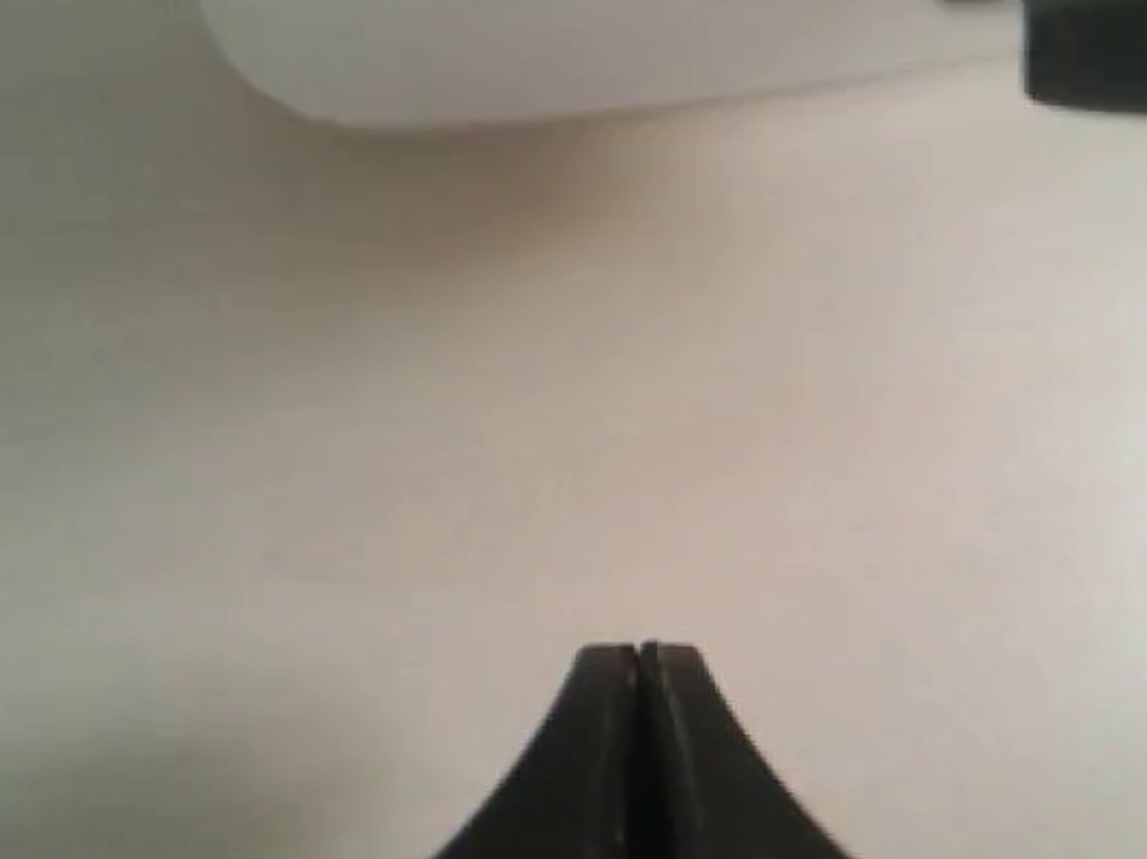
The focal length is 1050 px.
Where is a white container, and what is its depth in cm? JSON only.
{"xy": [374, 48], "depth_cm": 16.2}
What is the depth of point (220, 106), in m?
0.155
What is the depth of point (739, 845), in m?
0.077
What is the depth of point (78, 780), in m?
0.135
